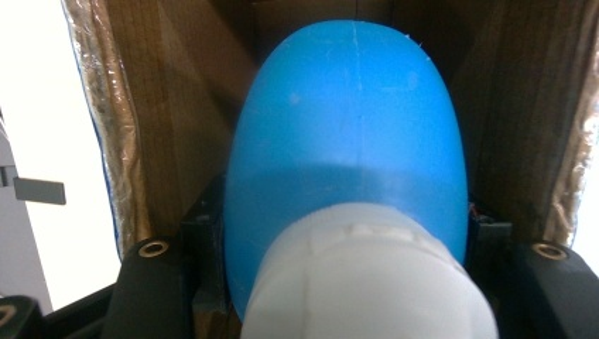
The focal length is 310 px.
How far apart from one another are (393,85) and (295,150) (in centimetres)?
2.8

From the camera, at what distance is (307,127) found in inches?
2.76

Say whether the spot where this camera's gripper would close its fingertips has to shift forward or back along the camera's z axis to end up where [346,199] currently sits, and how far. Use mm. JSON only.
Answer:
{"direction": "back", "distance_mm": 44}

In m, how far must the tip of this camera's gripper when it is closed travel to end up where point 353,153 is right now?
0.046

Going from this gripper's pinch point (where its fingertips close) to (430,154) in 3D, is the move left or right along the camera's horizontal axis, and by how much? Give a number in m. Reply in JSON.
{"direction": "right", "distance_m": 0.022}

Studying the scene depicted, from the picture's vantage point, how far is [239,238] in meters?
0.076

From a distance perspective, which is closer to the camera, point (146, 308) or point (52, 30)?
point (146, 308)

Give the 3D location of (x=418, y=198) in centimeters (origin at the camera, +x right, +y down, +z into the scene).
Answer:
(2.8, 0.7, 7.2)

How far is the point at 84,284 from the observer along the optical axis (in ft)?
0.913

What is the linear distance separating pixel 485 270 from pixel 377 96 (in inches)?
2.05

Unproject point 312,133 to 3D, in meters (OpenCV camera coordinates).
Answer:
(0.003, -0.008, 0.070)

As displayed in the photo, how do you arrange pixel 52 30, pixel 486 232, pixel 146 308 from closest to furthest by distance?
pixel 146 308, pixel 486 232, pixel 52 30

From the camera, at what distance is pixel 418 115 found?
0.239 ft

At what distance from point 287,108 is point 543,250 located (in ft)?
0.223

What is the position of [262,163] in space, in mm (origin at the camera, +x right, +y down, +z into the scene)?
(-9, -2, 74)

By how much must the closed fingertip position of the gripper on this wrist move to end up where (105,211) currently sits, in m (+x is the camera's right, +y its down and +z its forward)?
(-0.169, 0.026, 0.136)

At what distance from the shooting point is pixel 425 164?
0.073 metres

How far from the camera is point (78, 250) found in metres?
0.265

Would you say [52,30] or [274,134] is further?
[52,30]

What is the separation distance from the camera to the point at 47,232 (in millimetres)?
260

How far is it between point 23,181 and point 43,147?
3.8cm

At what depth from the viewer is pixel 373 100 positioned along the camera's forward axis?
0.071 m

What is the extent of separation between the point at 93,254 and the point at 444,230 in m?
0.294

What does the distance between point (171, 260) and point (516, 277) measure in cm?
7.6

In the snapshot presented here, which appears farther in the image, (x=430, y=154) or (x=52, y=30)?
(x=52, y=30)

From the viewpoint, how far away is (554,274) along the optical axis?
6.3 cm

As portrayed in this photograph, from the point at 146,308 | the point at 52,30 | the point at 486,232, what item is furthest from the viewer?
the point at 52,30
